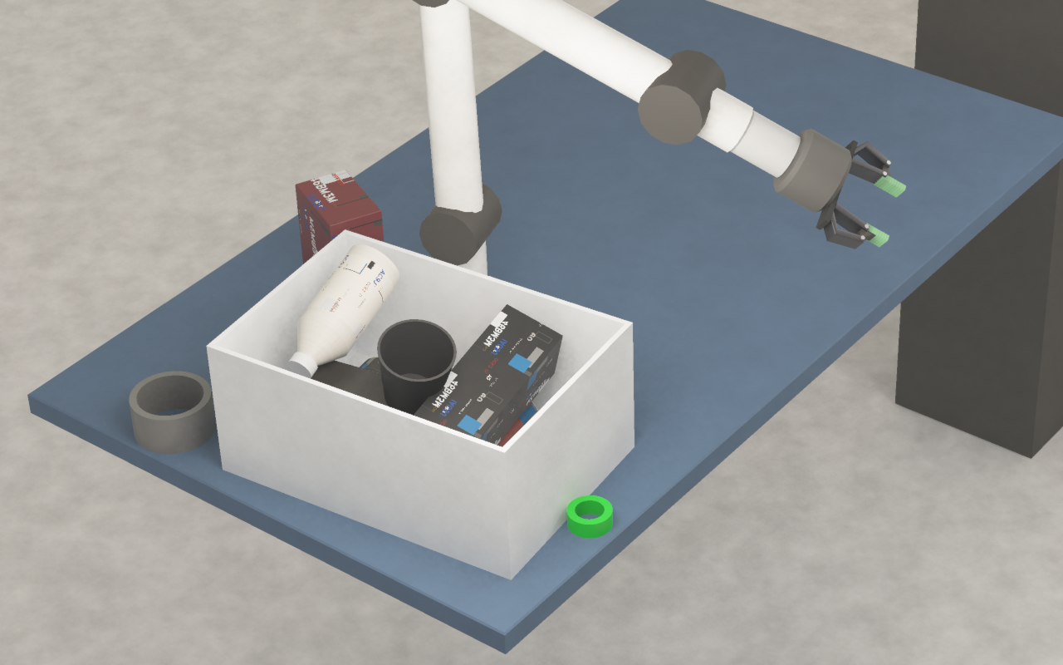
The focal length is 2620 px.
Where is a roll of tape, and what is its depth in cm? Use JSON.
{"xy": [588, 508], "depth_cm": 283.5}
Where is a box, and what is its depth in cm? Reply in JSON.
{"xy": [496, 377], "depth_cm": 280.1}
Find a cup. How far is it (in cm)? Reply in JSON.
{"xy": [414, 362], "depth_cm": 282.6}
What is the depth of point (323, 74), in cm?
525.3
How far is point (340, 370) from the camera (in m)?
2.870
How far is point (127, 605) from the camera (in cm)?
396.2
